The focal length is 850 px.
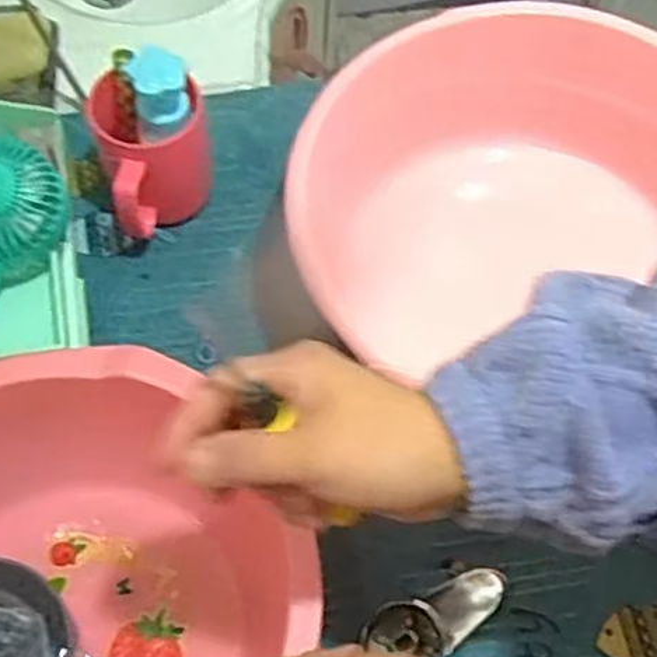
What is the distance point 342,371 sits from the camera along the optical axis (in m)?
0.34

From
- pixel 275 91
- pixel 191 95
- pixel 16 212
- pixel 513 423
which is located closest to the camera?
pixel 513 423

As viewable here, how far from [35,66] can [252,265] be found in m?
0.28

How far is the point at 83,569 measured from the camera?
1.825ft

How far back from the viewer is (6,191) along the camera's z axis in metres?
0.51

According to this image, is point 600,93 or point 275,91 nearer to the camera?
point 600,93

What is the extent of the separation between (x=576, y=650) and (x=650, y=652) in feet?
0.16

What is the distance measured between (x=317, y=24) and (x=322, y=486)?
54.25 inches

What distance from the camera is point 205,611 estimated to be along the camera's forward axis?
0.55 m

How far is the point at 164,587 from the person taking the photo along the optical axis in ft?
1.82

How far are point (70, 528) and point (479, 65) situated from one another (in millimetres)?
455

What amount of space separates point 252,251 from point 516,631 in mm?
351

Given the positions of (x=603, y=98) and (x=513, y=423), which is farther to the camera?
(x=603, y=98)

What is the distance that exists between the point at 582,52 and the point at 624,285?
33.3 cm

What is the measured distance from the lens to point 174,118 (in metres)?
0.62

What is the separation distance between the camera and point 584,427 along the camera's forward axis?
31.0 cm

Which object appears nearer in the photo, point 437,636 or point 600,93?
point 437,636

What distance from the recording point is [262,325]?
0.66m

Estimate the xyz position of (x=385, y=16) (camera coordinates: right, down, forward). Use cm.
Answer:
(12.9, -69.1, 193.2)

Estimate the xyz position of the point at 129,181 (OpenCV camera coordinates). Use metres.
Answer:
(-0.140, -0.103, 0.609)

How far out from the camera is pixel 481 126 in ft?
2.27

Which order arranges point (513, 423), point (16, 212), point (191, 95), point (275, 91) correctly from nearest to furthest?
point (513, 423) < point (16, 212) < point (191, 95) < point (275, 91)

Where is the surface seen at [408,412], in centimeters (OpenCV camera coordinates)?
(3.1, 3.3, 32.7)
